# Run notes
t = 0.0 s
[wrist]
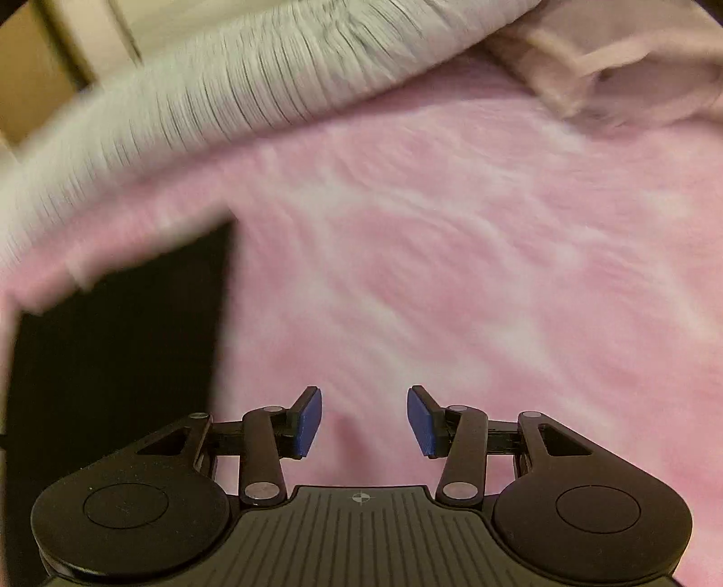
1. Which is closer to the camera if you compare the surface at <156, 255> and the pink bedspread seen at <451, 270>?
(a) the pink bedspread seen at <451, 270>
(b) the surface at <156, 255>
(a)
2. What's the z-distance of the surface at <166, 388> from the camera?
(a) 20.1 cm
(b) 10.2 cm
(a)
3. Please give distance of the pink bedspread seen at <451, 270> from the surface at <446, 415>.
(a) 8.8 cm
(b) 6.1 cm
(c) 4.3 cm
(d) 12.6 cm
(d)
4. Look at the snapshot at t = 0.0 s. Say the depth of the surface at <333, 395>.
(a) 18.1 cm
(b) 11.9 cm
(a)
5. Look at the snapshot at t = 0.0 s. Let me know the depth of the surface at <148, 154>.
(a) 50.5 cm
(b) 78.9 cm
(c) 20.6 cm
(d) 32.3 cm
(d)
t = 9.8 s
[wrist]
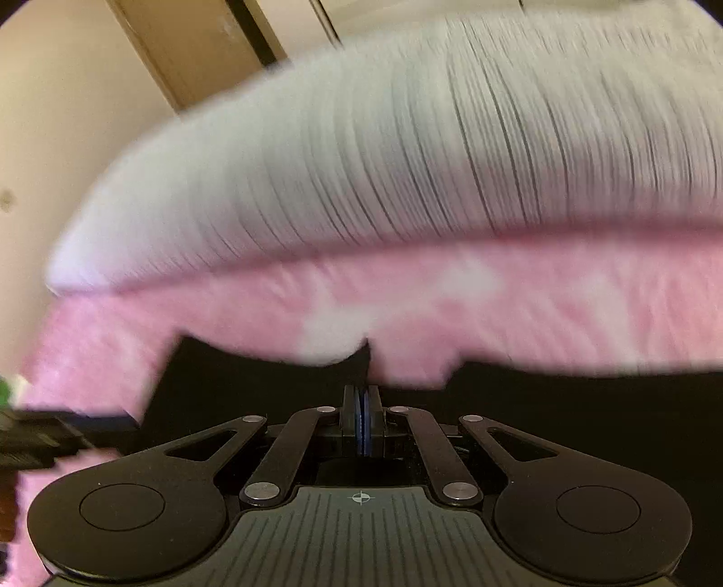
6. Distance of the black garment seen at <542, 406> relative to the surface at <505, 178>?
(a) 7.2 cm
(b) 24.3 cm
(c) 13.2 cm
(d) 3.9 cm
(c)
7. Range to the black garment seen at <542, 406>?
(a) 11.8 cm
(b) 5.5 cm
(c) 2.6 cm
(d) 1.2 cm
(a)
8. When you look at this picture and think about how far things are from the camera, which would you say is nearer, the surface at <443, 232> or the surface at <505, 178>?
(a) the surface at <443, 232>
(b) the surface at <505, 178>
(b)
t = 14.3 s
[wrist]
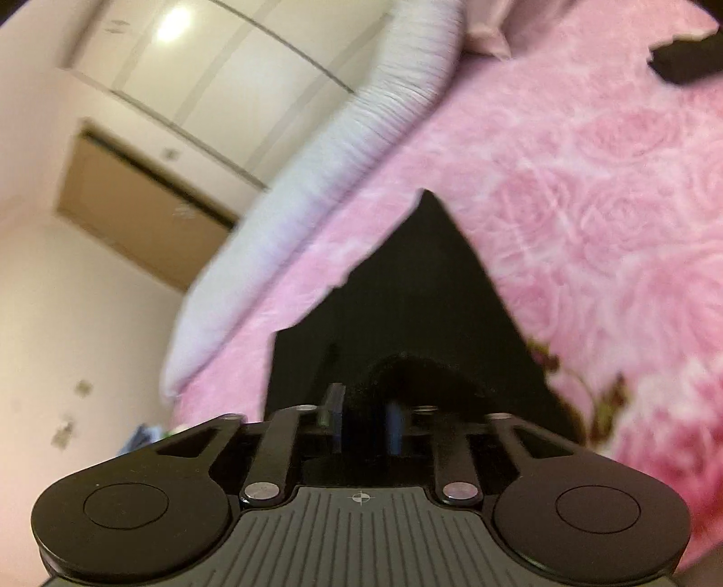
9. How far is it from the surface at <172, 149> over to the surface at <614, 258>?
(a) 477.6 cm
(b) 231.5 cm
(b)
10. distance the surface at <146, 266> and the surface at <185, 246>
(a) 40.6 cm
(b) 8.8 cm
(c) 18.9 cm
(a)
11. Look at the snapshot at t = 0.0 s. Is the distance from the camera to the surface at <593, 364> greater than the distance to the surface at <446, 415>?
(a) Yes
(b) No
(a)
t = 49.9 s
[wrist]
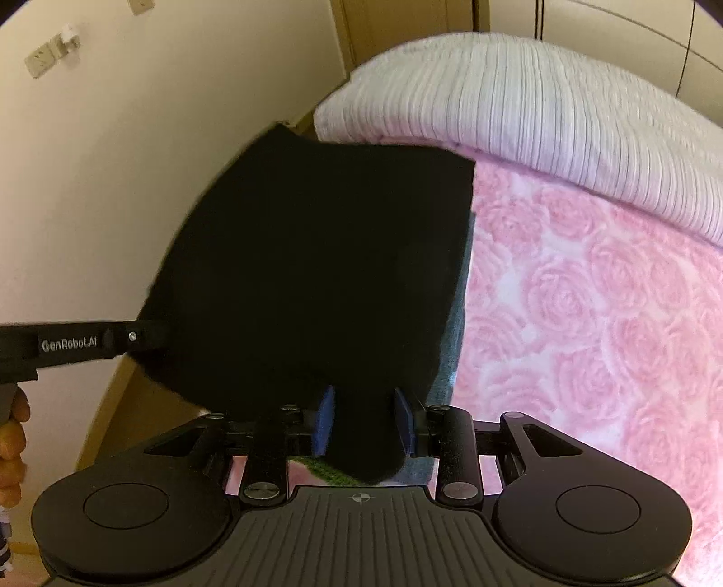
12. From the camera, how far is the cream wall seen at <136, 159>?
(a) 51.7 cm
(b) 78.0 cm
(b)
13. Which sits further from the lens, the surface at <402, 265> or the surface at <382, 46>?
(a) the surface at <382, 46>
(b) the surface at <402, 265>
(a)
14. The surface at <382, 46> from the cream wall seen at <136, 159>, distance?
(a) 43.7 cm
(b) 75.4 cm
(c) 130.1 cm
(c)
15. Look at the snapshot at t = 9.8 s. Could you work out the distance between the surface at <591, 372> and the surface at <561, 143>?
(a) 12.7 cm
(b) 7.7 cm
(a)
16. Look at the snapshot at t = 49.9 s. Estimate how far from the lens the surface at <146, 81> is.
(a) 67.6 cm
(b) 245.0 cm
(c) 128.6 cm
(a)
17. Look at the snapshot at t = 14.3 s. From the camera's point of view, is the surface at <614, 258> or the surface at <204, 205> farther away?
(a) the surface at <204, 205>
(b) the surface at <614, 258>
(a)
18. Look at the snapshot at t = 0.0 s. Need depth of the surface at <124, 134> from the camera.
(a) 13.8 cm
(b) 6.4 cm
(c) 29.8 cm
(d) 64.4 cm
(c)
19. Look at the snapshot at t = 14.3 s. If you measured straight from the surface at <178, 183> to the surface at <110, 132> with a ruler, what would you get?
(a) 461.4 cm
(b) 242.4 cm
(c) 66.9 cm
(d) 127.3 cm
(c)
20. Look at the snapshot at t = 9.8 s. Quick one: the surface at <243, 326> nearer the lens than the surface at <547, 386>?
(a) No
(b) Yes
(a)
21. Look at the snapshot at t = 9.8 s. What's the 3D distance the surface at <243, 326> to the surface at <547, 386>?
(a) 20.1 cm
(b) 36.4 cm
(a)
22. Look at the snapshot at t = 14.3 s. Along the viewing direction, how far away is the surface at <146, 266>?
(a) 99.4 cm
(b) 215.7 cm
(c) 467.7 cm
(b)
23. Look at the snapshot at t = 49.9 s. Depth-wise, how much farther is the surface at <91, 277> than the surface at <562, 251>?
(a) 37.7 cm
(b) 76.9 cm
(a)
